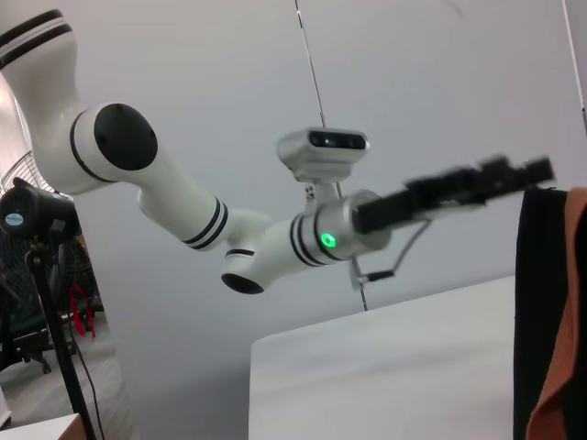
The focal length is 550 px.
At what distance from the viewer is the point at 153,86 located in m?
0.85

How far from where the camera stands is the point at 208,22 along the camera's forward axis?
84.2 centimetres

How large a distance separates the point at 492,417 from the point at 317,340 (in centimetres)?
34.3

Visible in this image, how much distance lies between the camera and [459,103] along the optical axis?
87.5cm

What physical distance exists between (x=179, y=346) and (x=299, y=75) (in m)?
0.47

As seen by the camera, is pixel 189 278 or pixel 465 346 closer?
pixel 465 346

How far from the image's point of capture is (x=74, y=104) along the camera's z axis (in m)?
0.50

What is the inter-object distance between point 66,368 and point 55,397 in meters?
1.13

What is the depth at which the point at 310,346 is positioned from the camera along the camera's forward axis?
0.79 m

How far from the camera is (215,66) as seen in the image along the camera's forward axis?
2.785 ft

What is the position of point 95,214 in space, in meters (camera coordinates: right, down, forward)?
(-0.317, -0.011, 0.868)

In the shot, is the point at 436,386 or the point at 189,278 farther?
the point at 189,278

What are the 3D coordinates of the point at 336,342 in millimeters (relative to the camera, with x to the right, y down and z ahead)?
(51, 170, 778)

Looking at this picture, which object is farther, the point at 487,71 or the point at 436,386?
the point at 487,71

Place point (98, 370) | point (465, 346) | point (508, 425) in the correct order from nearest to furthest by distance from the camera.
point (508, 425)
point (465, 346)
point (98, 370)

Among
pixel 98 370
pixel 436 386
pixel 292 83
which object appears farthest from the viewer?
pixel 98 370

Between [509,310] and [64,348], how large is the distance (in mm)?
1375

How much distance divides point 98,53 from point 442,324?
634 mm

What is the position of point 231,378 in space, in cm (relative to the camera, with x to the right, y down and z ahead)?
(-11.0, 25.3, 89.9)

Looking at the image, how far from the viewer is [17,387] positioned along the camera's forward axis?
2.96 m

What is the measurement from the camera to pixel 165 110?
0.85 meters

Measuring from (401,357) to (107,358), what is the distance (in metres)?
2.66

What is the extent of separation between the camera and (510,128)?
88.3 centimetres
